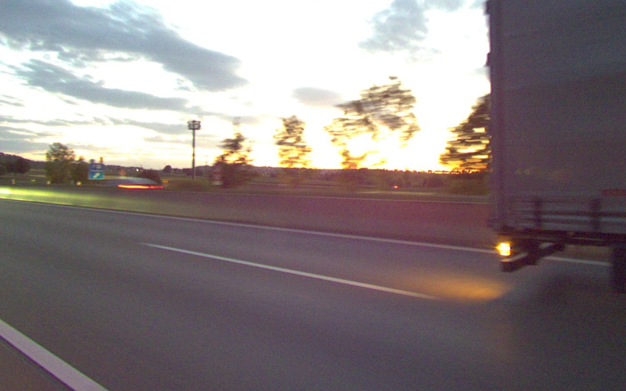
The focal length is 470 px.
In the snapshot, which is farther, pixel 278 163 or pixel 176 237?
pixel 278 163

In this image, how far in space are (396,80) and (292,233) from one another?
2709cm

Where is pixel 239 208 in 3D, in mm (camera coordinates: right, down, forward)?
(-2282, 396, 14545)

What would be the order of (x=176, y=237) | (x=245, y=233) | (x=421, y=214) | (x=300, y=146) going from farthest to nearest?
(x=300, y=146) > (x=245, y=233) > (x=176, y=237) > (x=421, y=214)

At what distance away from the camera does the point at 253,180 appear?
2006 inches

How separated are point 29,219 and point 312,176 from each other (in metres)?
31.0

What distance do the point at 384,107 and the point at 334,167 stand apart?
22.8 ft

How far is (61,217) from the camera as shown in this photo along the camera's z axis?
1747cm

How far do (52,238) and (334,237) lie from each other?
687 cm

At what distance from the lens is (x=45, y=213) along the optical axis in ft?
63.2

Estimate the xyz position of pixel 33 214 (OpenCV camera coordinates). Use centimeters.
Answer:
(-1100, 74, 1846)

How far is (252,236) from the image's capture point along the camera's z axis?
11390 millimetres

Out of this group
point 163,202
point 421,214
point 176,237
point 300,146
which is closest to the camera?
point 421,214

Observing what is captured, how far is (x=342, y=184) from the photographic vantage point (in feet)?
132

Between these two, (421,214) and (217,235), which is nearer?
(421,214)

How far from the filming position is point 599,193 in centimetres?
471

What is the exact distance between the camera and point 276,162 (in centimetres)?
4596

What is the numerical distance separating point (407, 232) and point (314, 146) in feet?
115

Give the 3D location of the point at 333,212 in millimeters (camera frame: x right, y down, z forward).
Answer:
(531, 426, 12018)

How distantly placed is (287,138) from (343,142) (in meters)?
7.56

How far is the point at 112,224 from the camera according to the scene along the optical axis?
14633 mm

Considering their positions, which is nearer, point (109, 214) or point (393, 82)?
point (109, 214)

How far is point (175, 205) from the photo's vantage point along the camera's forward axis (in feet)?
55.5
